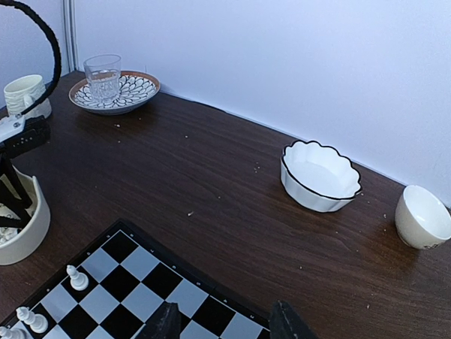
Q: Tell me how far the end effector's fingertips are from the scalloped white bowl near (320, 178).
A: About 0.372 m from the scalloped white bowl near (320, 178).
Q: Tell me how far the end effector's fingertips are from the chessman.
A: About 0.209 m from the chessman.
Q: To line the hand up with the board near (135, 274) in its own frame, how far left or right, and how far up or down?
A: The alignment correction needed for the board near (135, 274) in the gripper's own frame is 0.092 m to the left and 0.102 m down.
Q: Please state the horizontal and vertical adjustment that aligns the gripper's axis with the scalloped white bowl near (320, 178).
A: To center the scalloped white bowl near (320, 178) on the tool axis, the gripper moves 0.168 m to the right and 0.081 m down.
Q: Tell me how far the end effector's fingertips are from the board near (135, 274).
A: About 0.182 m from the board.
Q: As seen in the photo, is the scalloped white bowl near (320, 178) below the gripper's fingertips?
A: No.
